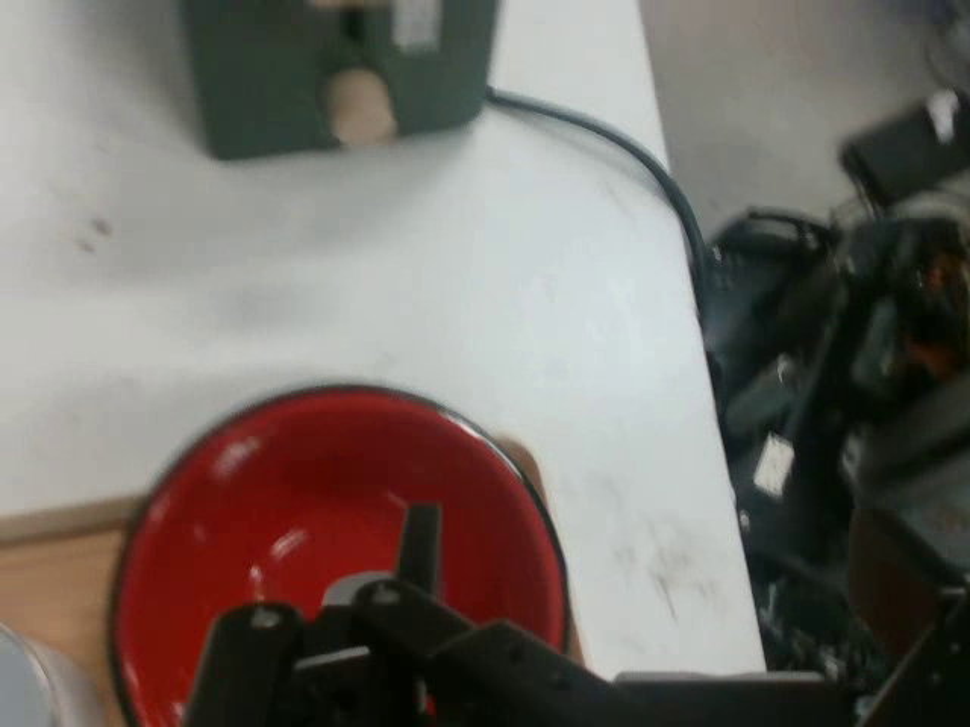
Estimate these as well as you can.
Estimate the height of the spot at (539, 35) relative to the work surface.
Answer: It's 0.000 m up.
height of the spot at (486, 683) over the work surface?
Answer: Its height is 0.282 m.
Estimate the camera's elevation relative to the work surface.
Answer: The camera is at 0.394 m.
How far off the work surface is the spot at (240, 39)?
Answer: Its height is 0.092 m.
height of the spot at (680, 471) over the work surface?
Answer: It's 0.000 m up.
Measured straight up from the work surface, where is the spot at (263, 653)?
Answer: It's 0.272 m up.
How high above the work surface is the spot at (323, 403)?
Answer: Its height is 0.070 m.
